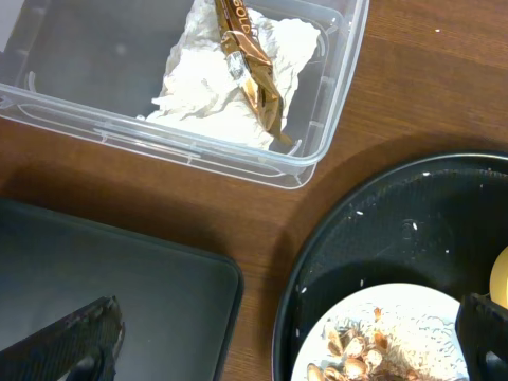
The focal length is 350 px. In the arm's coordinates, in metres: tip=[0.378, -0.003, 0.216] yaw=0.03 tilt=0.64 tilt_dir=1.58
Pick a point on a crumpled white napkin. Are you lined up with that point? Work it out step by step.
Crumpled white napkin: pixel (202, 89)
Where the gripper would land, going straight down: (287, 272)
Offset right in the image ≈ -0.078 m
Offset up in the image ≈ 0.163 m
Image right, in the arm's axes = (cos(yaw), sin(yaw)) = (cos(0.03), sin(0.03)) = (1.000, 0.030)
Image up, in the arm's axes = (-sin(yaw), cos(yaw)) = (-0.030, 1.000)
Move = offset right × image right + offset up × image up = -0.078 × (1.000, 0.030) + 0.163 × (-0.030, 1.000) = (-0.083, 0.161) m
Target = tip + move = (0.378, -0.003) + (-0.083, 0.161) = (0.295, 0.158) m
Distance to move = √((-0.083)² + 0.161²) = 0.181 m
Lined up (within 0.02 m)? 0.181 ≥ 0.02, so no
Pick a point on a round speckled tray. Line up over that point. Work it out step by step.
Round speckled tray: pixel (419, 213)
Where the gripper would land, going straight down: (287, 272)
Offset right in the image ≈ 0.125 m
Offset up in the image ≈ 0.054 m
Image right, in the arm's axes = (cos(yaw), sin(yaw)) = (cos(0.03), sin(0.03)) = (1.000, 0.030)
Image up, in the arm's axes = (-sin(yaw), cos(yaw)) = (-0.030, 1.000)
Move = offset right × image right + offset up × image up = 0.125 × (1.000, 0.030) + 0.054 × (-0.030, 1.000) = (0.123, 0.058) m
Target = tip + move = (0.378, -0.003) + (0.123, 0.058) = (0.501, 0.055) m
Distance to move = √(0.123² + 0.058²) = 0.136 m
Already lined up (within 0.02 m)? 0.136 ≥ 0.02, so no
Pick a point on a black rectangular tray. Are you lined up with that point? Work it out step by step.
Black rectangular tray: pixel (92, 279)
Where the gripper would land, going straight down: (287, 272)
Offset right in the image ≈ -0.175 m
Offset up in the image ≈ -0.009 m
Image right, in the arm's axes = (cos(yaw), sin(yaw)) = (cos(0.03), sin(0.03)) = (1.000, 0.030)
Image up, in the arm's axes = (-sin(yaw), cos(yaw)) = (-0.030, 1.000)
Move = offset right × image right + offset up × image up = -0.175 × (1.000, 0.030) + (-0.009) × (-0.030, 1.000) = (-0.175, -0.014) m
Target = tip + move = (0.378, -0.003) + (-0.175, -0.014) = (0.203, -0.017) m
Distance to move = √((-0.175)² + (-0.014)²) = 0.176 m
Lined up (within 0.02 m)? 0.176 ≥ 0.02, so no
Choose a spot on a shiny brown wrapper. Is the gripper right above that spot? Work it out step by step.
Shiny brown wrapper: pixel (251, 68)
Where the gripper would land, going straight down: (287, 272)
Offset right in the image ≈ -0.033 m
Offset up in the image ≈ 0.175 m
Image right, in the arm's axes = (cos(yaw), sin(yaw)) = (cos(0.03), sin(0.03)) = (1.000, 0.030)
Image up, in the arm's axes = (-sin(yaw), cos(yaw)) = (-0.030, 1.000)
Move = offset right × image right + offset up × image up = -0.033 × (1.000, 0.030) + 0.175 × (-0.030, 1.000) = (-0.038, 0.174) m
Target = tip + move = (0.378, -0.003) + (-0.038, 0.174) = (0.340, 0.171) m
Distance to move = √((-0.038)² + 0.174²) = 0.178 m
Lined up (within 0.02 m)? 0.178 ≥ 0.02, so no
